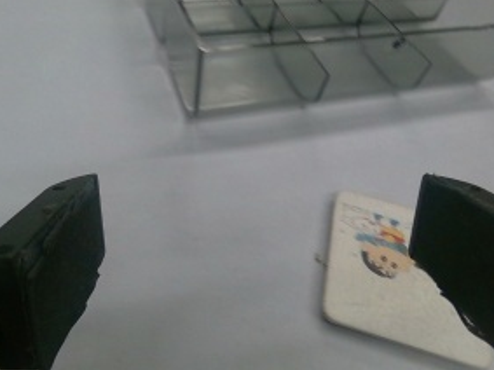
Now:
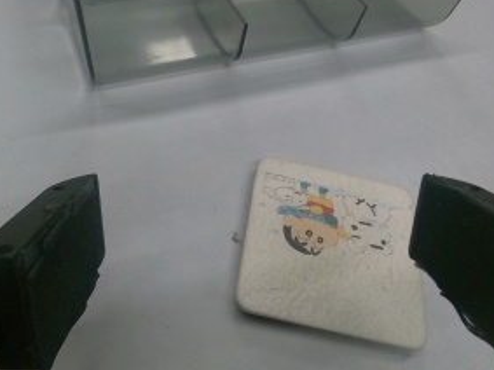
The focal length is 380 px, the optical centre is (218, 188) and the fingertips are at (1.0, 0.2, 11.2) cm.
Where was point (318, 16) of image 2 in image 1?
[384, 70]
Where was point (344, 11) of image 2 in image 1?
[408, 66]
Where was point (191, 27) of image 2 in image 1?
[272, 75]
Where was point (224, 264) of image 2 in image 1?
[310, 280]
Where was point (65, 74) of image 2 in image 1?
[164, 107]
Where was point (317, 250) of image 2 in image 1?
[391, 273]
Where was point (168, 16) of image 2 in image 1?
[255, 65]
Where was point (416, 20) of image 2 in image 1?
[471, 75]
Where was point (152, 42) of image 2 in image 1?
[242, 86]
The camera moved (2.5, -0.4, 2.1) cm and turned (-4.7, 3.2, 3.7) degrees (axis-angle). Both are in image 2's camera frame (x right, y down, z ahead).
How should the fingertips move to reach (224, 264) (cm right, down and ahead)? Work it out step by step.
In image 1: (310, 280)
Lens distortion: small
Corrected for the turn = (310, 280) rotated by (4.7, -3.2, -3.7) degrees = (291, 241)
Shift in x = 291 - 224 = 67 px
Pixels from centre = 291 - 218 = 73 px
Depth = (focal length * move right - pixels from centre * move ahead) / shift = (380 * 2.5 - 73 * 2.1) / 67 = (950 - 153.3) / 67 = 796.7 / 67 = 11.9 cm
Right of the camera = (x - centre x) * depth / focal length = (224 - 218) * 11.9 / 380 = 0.2 cm
Down from the camera = (y - centre y) * depth / focal length = (264 - 188) * 11.9 / 380 = 2.4 cm
From the fingertips = (right, down, depth) - fingertips = (0.2, 2.4, 11.9) - (1.0, 0.2, 11.2) = (-0.8, 2.2, 0.7) cm
Would the fingertips close on that exact spot? no
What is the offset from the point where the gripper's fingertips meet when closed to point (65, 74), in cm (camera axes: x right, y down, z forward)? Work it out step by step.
In image 1: (164, 107)
Lens distortion: small
Corrected for the turn = (164, 107) rotated by (4.7, -3.2, -3.7) degrees = (134, 77)
Shift in x = 134 - 65 = 69 px
Pixels from centre = 134 - 218 = -84 px
Depth = (focal length * move right - pixels from centre * move ahead) / shift = (380 * 2.5 - (-84) * 2.1) / 69 = (950 - (-176.4)) / 69 = 1126.4 / 69 = 16.3 cm
Right of the camera = (x - centre x) * depth / focal length = (65 - 218) * 16.3 / 380 = -6.6 cm
Down from the camera = (y - centre y) * depth / focal length = (74 - 188) * 16.3 / 380 = -4.9 cm
From the fingertips = (right, down, depth) - fingertips = (-6.6, -4.9, 16.3) - (1.0, 0.2, 11.2) = (-7.6, -5.1, 5.1) cm
Would the fingertips close on that exact spot? no
